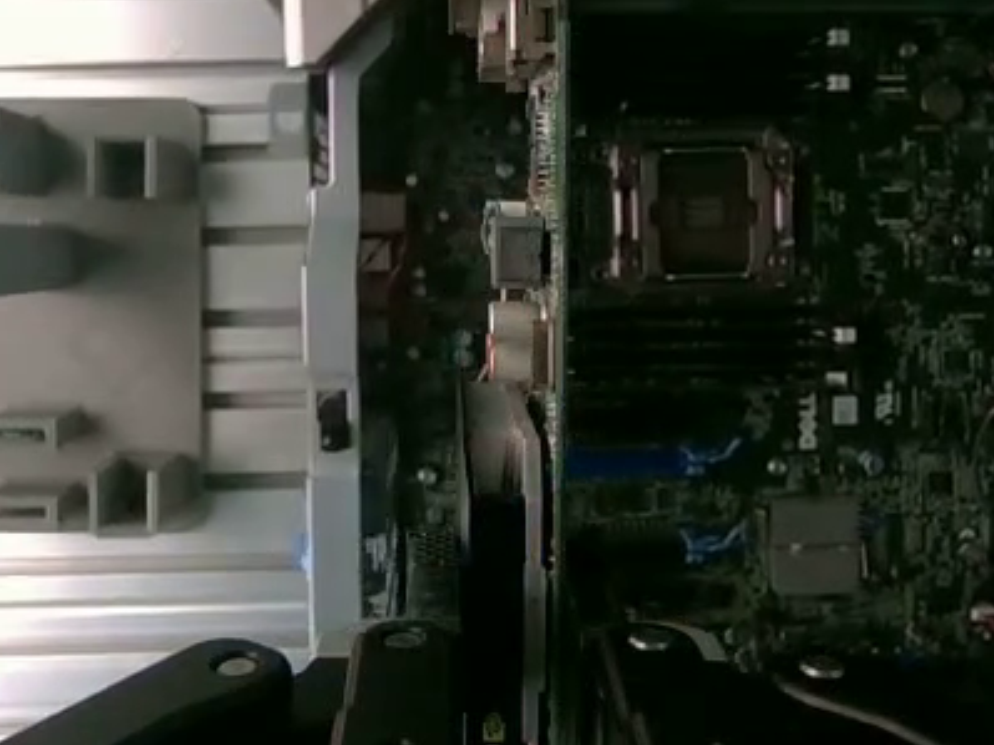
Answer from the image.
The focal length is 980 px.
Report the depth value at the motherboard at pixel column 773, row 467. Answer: 46 cm
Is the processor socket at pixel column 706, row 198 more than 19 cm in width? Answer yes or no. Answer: No
